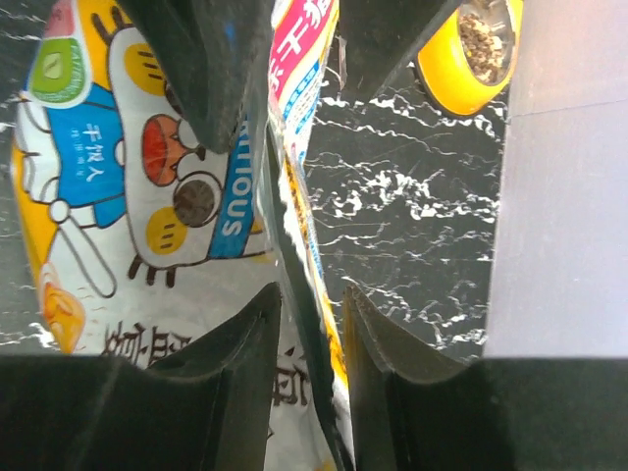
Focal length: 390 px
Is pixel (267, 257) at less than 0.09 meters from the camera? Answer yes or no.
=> No
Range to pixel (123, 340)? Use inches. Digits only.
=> 7.4
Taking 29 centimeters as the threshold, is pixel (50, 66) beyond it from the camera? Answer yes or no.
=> No
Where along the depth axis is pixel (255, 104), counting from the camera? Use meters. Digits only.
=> 0.105
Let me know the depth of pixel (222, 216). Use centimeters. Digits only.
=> 17.6
